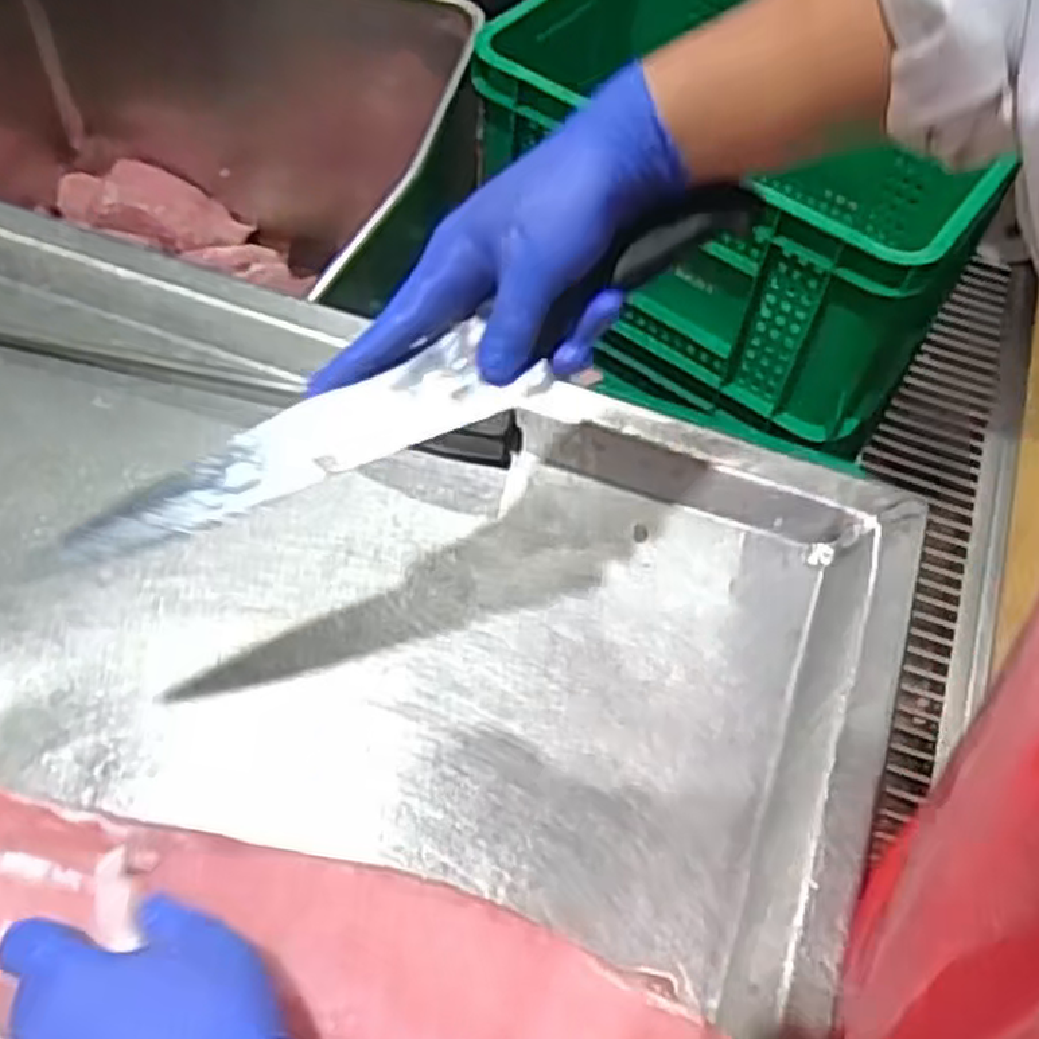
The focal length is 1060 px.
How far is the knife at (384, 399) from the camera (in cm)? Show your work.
Edges: (79, 563), (756, 200)
Actual size across the view ≈ 33.6 cm
Size in pixels = √((756 - 79)² + (563 - 200)²) = 768 px
Distance from the camera = focal length × actual size / size in pixels = 1060 × 33.6 / 768 = 46.4 cm
